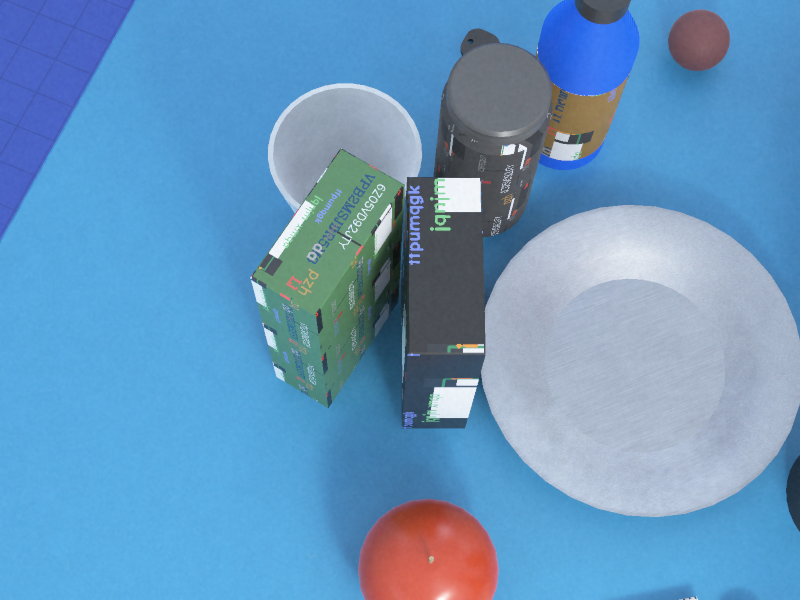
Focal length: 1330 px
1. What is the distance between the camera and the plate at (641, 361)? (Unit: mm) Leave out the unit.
816
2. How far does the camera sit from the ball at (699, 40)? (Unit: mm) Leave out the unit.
852
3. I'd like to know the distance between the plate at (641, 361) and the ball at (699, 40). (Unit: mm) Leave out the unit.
212
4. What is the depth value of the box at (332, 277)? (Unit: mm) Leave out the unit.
641
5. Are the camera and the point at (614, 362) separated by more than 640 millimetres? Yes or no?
yes
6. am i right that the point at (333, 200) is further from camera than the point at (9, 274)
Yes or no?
no
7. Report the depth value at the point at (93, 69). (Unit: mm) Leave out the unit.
1850
